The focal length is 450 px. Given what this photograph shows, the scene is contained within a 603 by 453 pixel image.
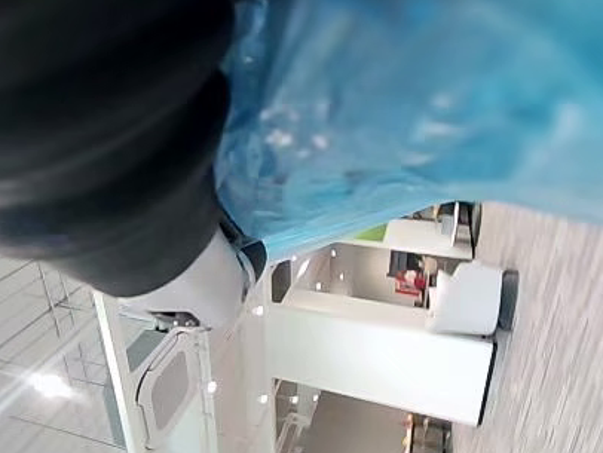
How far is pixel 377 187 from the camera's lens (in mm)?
110

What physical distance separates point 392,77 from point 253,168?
0.034m

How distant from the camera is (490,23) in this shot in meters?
0.113

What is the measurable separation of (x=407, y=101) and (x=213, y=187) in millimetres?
42

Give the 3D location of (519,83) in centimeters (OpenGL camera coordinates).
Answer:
(5.7, 3.8, -12.1)

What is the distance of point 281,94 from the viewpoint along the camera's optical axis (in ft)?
0.276

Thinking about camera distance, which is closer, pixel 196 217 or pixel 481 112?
pixel 196 217

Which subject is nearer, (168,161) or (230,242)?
(168,161)

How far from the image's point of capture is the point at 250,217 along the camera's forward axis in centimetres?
10.9

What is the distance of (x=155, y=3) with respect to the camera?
0.161 ft

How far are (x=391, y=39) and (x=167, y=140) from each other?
0.046 meters

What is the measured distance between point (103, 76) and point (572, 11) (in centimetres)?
11.1

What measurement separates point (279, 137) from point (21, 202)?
0.051 m

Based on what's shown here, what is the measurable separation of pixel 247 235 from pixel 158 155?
52mm

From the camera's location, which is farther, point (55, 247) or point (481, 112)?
point (481, 112)

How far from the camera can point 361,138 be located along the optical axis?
0.321 feet

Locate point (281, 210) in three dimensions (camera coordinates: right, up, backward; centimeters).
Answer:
(-0.5, 0.4, -11.1)

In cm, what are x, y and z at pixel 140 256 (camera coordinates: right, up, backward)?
(-2.7, -0.5, -7.4)

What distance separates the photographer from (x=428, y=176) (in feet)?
0.346

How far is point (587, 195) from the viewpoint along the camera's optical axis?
5.68 inches

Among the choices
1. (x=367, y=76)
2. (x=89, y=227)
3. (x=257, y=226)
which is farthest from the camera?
(x=257, y=226)

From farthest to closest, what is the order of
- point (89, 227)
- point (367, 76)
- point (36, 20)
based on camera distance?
point (367, 76)
point (89, 227)
point (36, 20)

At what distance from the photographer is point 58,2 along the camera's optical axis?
42 mm
